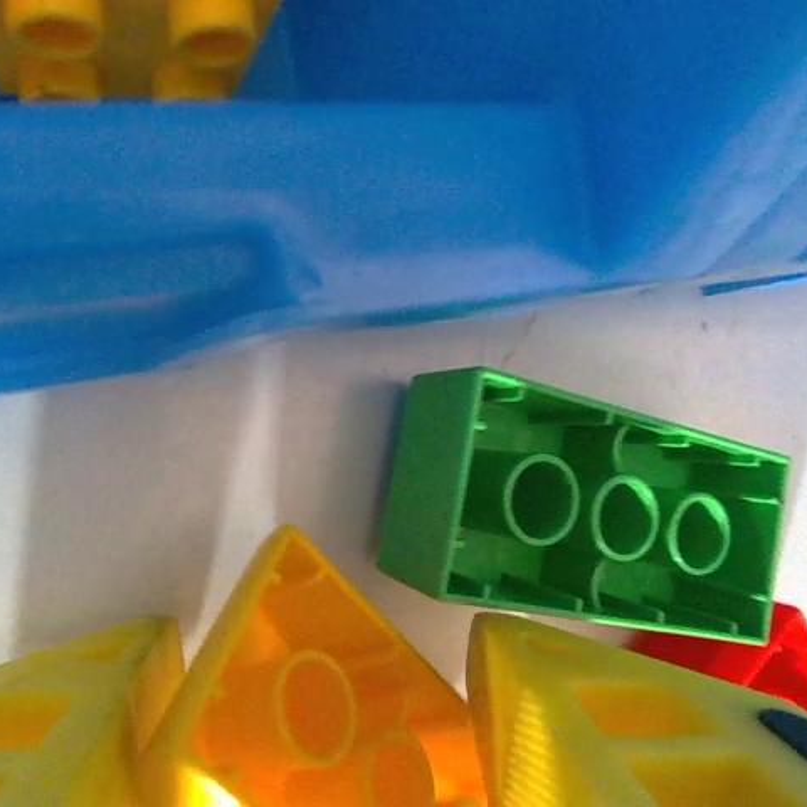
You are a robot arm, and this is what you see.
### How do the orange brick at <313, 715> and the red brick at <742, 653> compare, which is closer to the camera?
the orange brick

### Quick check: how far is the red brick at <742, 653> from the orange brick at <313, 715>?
7.8 centimetres

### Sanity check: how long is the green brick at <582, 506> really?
6.7 centimetres

